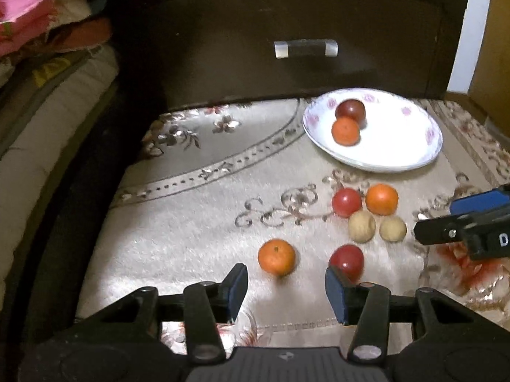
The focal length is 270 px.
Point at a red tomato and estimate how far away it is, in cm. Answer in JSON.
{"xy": [346, 202], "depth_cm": 25.4}
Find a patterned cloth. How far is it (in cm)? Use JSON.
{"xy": [196, 217], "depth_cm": 26.8}
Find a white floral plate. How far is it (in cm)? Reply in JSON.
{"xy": [394, 152], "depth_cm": 31.9}
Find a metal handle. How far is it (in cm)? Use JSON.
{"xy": [305, 49], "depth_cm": 33.5}
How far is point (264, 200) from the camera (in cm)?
28.3
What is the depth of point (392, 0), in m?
0.289
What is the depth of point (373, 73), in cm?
38.8
